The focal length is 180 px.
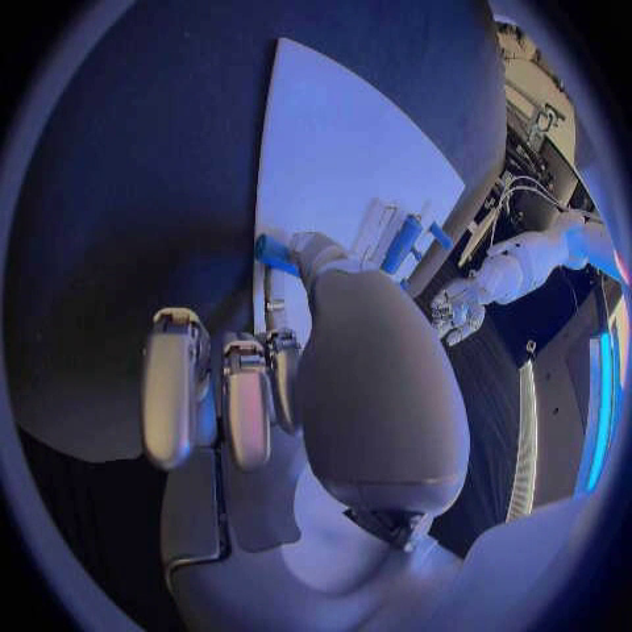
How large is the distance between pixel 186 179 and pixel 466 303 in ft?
1.562

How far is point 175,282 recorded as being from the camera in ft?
0.306

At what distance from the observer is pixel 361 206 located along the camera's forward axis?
143 mm

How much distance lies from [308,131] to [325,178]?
0.031m

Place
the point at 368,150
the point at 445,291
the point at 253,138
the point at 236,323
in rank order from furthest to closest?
the point at 445,291, the point at 236,323, the point at 368,150, the point at 253,138

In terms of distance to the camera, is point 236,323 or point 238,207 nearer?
point 238,207

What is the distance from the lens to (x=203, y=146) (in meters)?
0.060

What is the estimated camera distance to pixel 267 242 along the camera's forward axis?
0.110m

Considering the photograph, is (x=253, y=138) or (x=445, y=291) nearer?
(x=253, y=138)

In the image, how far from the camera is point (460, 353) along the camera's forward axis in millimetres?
1169

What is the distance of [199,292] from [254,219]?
56 mm

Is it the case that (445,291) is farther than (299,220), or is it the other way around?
(445,291)

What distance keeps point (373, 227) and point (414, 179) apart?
0.232ft

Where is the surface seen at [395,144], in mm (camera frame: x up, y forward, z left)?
(114, 113, -70)

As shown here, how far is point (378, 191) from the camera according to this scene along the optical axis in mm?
141

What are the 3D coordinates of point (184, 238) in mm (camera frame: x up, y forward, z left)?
(35, 83, 73)

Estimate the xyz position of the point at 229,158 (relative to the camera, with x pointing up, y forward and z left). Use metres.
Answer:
(0.064, 0.072, 0.042)

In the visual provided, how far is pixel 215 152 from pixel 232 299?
8.8 cm

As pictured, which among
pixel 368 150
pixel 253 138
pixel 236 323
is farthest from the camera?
pixel 236 323

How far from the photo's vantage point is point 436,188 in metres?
0.196

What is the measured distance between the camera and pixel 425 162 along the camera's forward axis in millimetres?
147

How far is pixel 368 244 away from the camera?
0.584 feet
